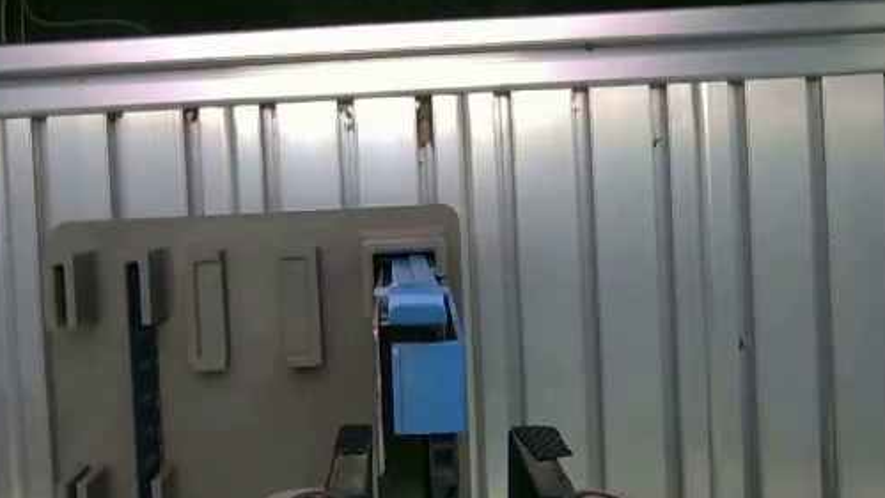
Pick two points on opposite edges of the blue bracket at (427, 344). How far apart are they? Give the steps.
True size ≈ 2.0 cm
Edge pixels: (391, 349), (462, 340)
Size in pixels = √((462 - 391)² + (349 - 340)²) = 72 px
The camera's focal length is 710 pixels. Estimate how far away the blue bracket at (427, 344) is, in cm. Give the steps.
Distance = focal length · true size / size in pixels = 710 · 2.0 / 72 = 19.7 cm
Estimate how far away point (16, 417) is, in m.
0.36
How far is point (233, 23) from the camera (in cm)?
120.5
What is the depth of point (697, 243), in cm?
36.1
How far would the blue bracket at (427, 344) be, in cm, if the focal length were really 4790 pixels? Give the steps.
Distance = focal length · true size / size in pixels = 4790 · 2.0 / 72 = 133.1 cm
